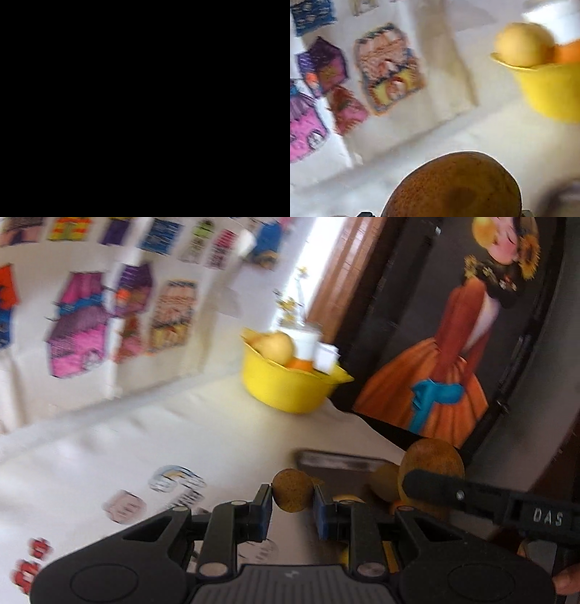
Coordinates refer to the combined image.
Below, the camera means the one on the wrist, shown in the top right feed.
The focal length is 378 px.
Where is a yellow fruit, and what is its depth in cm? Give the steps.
Position in the image: (524, 44)
Edges: (494, 42), (554, 47)
Span in pixels = sqrt((554 - 494)^2 + (47 - 42)^2) = 60 px
Actual span ≈ 6.8 cm
Distance = focal length * actual span / span in pixels = 378 * 6.8 / 60 = 42.8 cm
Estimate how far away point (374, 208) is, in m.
0.443
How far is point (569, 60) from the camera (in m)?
0.412
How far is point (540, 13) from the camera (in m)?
0.407
